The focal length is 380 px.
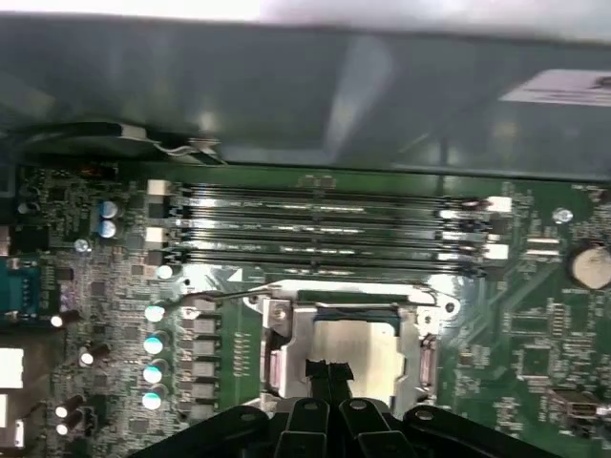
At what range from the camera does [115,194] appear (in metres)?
0.180

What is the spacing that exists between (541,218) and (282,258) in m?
0.128

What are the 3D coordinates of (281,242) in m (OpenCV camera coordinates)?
(-0.012, 0.004, 0.180)

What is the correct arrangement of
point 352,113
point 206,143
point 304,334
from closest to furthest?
point 352,113 < point 206,143 < point 304,334

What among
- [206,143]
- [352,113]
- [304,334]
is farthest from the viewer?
[304,334]

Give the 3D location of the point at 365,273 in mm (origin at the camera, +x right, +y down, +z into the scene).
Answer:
(29, 19, 181)

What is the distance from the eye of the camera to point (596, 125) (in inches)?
3.66

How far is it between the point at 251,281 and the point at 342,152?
76 mm

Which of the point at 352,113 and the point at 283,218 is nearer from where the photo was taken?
the point at 352,113

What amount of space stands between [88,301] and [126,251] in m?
0.031

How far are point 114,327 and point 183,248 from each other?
5.4 centimetres

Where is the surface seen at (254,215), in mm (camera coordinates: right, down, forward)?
(-24, -9, 179)

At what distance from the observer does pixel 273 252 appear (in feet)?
0.593

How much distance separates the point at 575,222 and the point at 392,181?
0.304ft

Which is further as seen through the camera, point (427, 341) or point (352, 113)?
point (427, 341)

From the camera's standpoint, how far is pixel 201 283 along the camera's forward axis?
7.15 inches

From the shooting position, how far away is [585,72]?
0.063 m

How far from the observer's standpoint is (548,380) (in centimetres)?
18.6

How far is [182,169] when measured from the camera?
17.8 cm

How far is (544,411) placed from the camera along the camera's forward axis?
0.187 metres

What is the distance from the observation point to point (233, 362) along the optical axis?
18.4 centimetres

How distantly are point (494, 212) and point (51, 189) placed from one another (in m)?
0.206
